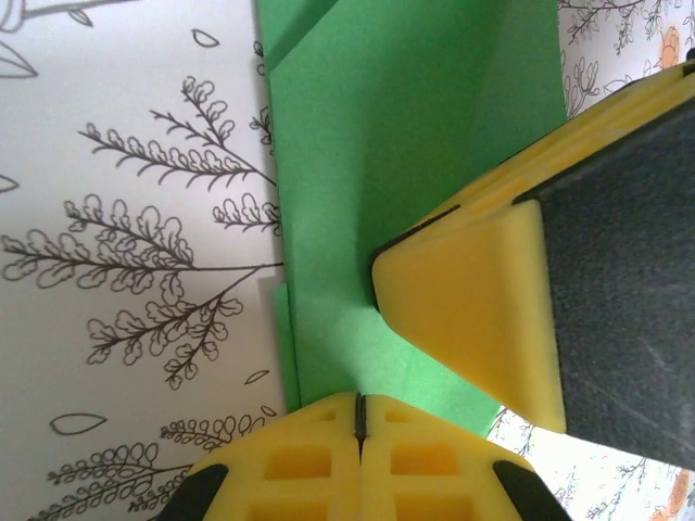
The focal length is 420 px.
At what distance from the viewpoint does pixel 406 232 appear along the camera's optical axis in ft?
0.288

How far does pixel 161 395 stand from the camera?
7.1cm

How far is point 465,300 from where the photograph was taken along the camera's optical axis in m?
0.065

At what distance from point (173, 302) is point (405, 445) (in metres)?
0.046

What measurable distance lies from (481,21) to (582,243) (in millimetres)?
78

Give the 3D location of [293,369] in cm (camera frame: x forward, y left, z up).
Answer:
(8.6, 1.2, -2.2)

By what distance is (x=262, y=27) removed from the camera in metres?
0.074

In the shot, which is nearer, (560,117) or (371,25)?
(371,25)

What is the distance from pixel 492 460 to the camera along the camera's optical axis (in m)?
0.063

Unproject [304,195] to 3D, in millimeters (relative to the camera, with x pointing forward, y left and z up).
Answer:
(81, 9, 12)

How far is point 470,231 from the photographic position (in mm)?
61

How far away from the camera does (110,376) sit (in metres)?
0.067

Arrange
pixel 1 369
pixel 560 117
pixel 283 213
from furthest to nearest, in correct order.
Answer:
pixel 560 117, pixel 283 213, pixel 1 369

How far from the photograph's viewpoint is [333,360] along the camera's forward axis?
0.292 feet

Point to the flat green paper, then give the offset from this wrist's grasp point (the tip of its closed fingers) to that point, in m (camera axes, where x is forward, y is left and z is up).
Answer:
[380,140], offset (-0.005, -0.004, 0.060)

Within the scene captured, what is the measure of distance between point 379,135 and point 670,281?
0.058m

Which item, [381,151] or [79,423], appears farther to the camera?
[381,151]
